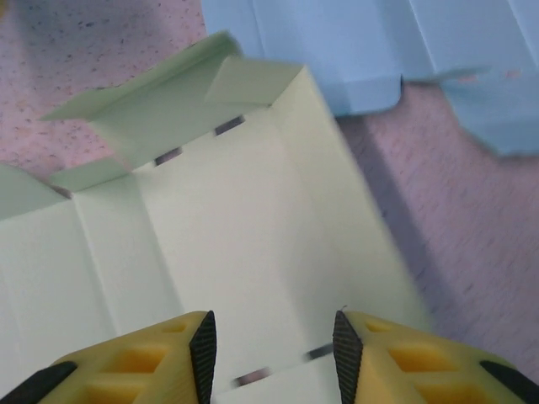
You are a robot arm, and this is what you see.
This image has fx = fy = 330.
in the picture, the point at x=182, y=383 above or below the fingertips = below
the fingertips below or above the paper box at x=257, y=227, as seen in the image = below
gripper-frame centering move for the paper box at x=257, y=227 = left: 1 cm; down: 4 cm
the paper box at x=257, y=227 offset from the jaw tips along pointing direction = 12 cm
